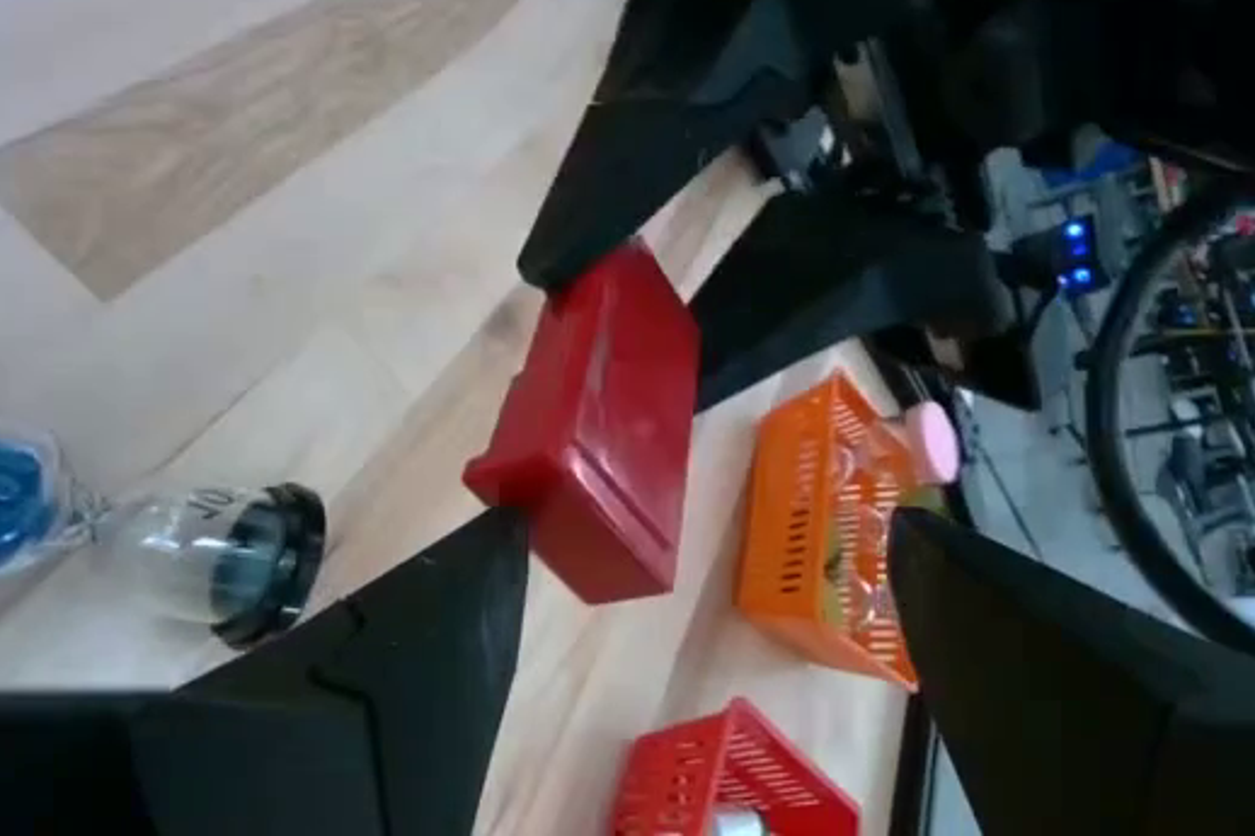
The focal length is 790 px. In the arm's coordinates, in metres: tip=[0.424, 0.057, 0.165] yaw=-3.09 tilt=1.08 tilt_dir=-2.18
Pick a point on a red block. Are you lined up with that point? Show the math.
Red block: pixel (582, 461)
Spot straight below the gripper: (656, 545)
Gap right in the image ≈ -0.018 m
Gap up in the image ≈ 0.008 m
Image right, in the arm's axes = (cos(yaw), sin(yaw)) = (cos(-3.09), sin(-3.09)) = (-0.999, -0.052)
Image up, in the arm's axes = (-sin(yaw), cos(yaw)) = (0.052, -0.999)
Move = gap right * image right + gap up * image up = -0.018 * (-0.999, -0.052) + 0.008 * (0.052, -0.999) = (0.018, -0.007) m
New position = tip + move = (0.424, 0.057) + (0.018, -0.007) = (0.442, 0.050) m
Length of the move = sqrt(0.018^2 + (-0.007)^2) = 0.019 m
Lined up (within 0.02 m)? 0.019 < 0.02, so yes
